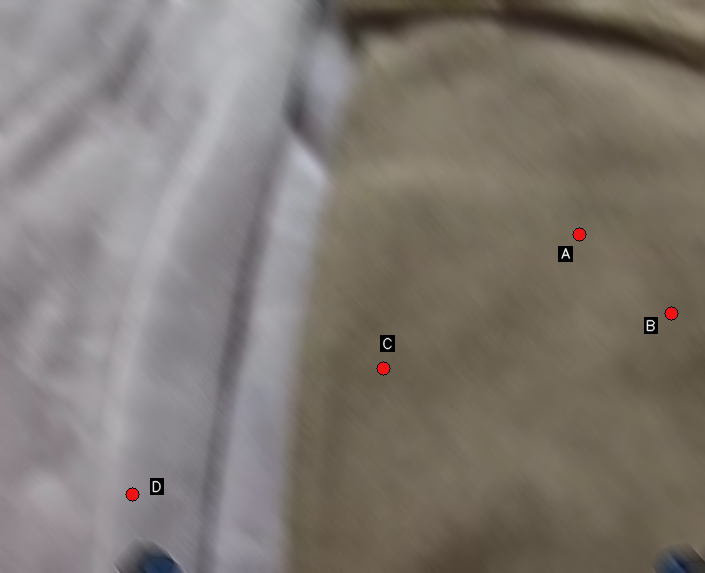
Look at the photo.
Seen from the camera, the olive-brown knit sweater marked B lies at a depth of 17.4 centimeters.
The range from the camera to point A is 19.2 centimeters.
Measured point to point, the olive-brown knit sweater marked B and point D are 19.2 centimeters apart.
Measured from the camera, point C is 18.0 centimeters away.
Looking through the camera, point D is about 17.2 centimeters away.
